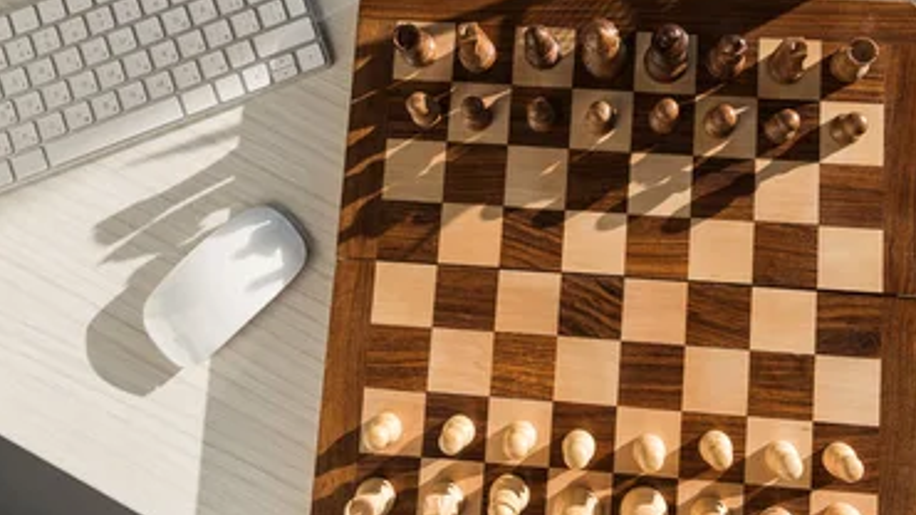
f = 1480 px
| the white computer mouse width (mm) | 56 |
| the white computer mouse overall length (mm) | 112 |
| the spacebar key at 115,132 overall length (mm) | 89 |
